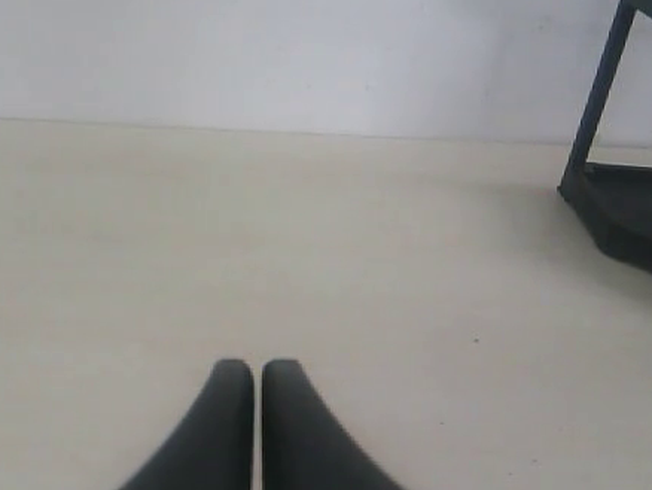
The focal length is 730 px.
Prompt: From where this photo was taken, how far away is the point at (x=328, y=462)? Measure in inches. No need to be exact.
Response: Estimated at 3 inches.

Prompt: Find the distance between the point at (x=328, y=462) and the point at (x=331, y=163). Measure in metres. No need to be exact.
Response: roughly 0.58 metres

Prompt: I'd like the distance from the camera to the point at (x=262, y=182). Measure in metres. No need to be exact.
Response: Around 0.61 metres.

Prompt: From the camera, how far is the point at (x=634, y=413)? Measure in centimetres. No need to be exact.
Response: About 41 centimetres from the camera.

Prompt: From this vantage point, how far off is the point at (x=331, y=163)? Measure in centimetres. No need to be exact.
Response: Close to 65 centimetres.

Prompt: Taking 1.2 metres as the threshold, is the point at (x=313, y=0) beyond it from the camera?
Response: No.

